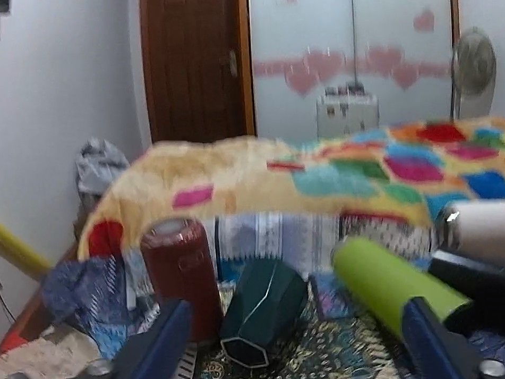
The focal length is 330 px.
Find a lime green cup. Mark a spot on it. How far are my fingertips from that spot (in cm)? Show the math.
Where the fingertips would meet: pixel (297, 299), depth ≈ 13.1 cm
Lime green cup: pixel (395, 293), depth ≈ 27.9 cm
Forward = object depth − fingertip depth = 27.9 − 13.1 = 14.8 cm
Right of the fingertips ≈ 8.7 cm
Down from the fingertips ≈ 3.6 cm
Straight-line distance = √(forward² + right² + down²) = √(14.8² + 8.7² + 3.6²) = 17.5 cm
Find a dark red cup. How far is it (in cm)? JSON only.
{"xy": [182, 277], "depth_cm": 25.4}
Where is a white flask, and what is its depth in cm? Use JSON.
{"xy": [490, 230], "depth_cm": 34.7}
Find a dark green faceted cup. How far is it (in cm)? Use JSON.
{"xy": [263, 314], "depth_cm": 26.7}
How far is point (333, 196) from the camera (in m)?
0.64
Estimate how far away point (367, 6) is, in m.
1.85
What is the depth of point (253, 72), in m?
2.00
